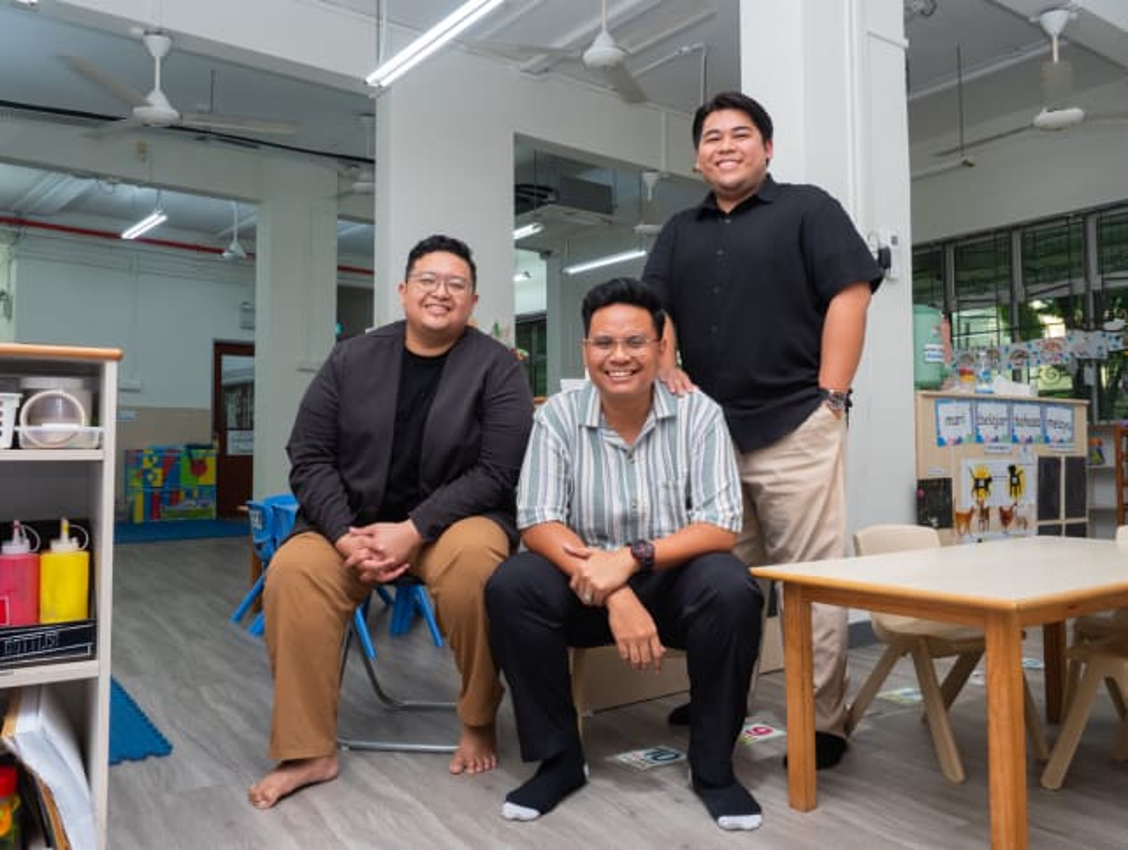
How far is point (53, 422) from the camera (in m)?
1.568
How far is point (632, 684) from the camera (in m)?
2.656
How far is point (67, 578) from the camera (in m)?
1.575
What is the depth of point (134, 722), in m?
2.361
